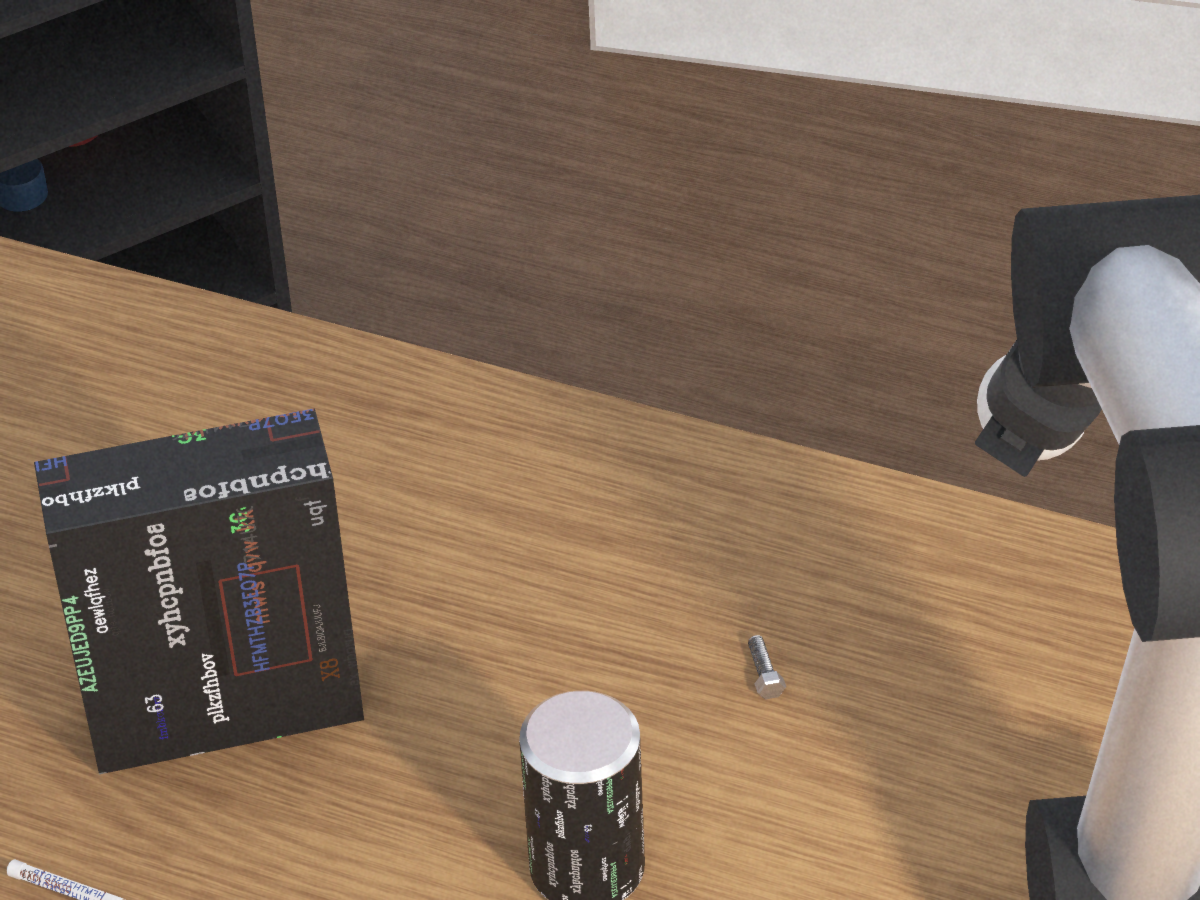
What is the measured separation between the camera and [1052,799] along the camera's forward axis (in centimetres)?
172.3

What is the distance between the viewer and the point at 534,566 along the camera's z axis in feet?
6.71

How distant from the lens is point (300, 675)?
1918mm

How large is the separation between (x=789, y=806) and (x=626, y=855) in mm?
122

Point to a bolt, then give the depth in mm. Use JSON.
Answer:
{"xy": [765, 670], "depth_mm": 1962}

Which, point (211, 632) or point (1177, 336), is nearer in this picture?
point (1177, 336)

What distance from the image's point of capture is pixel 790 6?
364.8 cm

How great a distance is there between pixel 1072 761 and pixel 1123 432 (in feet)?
1.53

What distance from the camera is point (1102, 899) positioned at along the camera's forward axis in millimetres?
1686

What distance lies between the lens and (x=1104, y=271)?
1.61 meters

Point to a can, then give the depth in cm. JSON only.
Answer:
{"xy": [583, 797], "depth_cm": 177.6}

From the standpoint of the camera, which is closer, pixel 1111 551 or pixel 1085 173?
pixel 1111 551

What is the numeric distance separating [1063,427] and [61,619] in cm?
64.2

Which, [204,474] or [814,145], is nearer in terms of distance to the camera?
[204,474]

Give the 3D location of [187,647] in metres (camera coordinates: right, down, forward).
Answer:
(-0.237, 0.113, 1.879)

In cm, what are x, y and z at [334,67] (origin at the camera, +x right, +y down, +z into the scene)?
(-29.3, -42.2, 360.7)

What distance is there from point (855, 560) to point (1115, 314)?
50.2 centimetres

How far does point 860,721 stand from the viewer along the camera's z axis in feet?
6.38

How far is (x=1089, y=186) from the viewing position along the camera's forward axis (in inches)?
134.74
